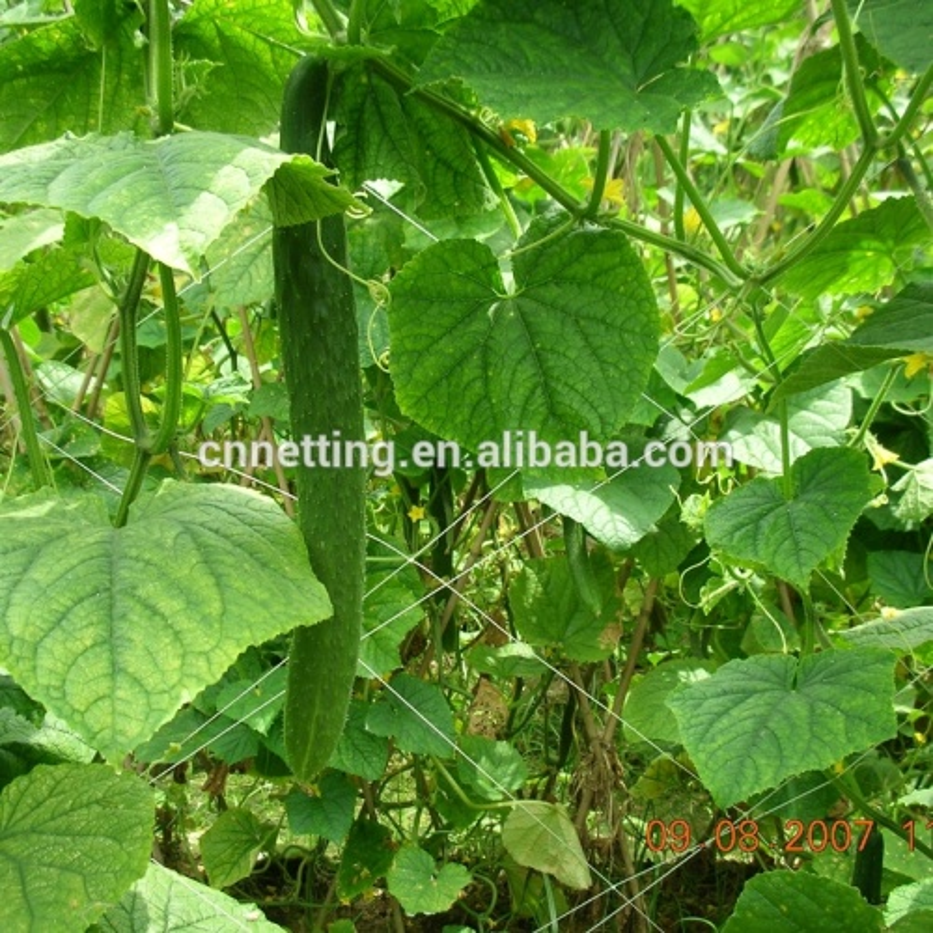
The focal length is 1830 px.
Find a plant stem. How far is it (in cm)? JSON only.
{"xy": [545, 178], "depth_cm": 92.6}
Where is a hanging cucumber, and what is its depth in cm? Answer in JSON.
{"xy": [323, 415], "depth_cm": 87.8}
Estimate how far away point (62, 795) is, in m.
0.918
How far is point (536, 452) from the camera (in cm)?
97.8
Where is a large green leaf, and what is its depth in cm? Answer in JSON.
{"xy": [523, 338], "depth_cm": 95.9}
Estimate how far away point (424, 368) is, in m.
0.951
